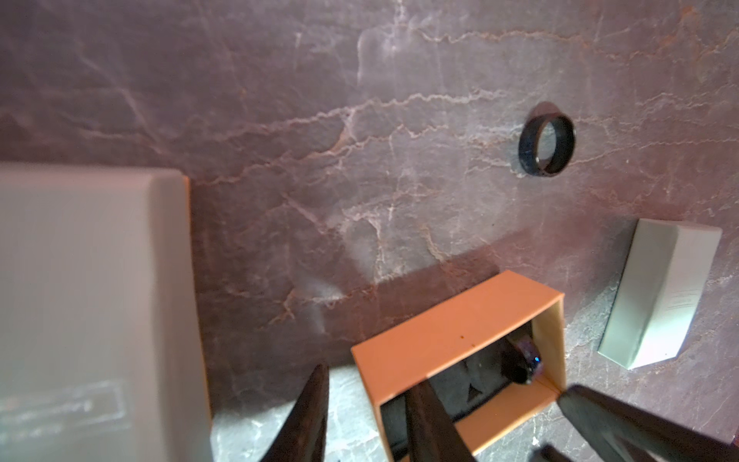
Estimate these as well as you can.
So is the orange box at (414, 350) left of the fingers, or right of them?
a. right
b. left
a
